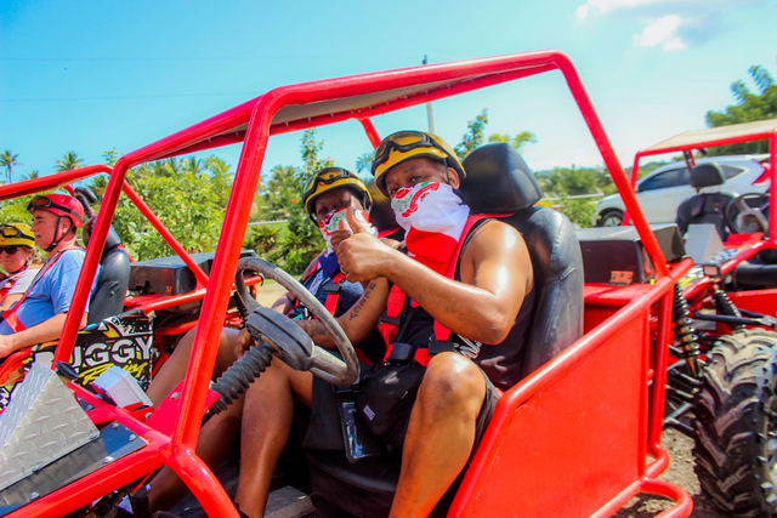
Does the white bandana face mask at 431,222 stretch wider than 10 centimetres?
yes
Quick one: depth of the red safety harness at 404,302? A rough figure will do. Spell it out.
one hundred sixty-six centimetres
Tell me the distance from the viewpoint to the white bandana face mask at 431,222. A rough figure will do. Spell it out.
one hundred fifty-seven centimetres
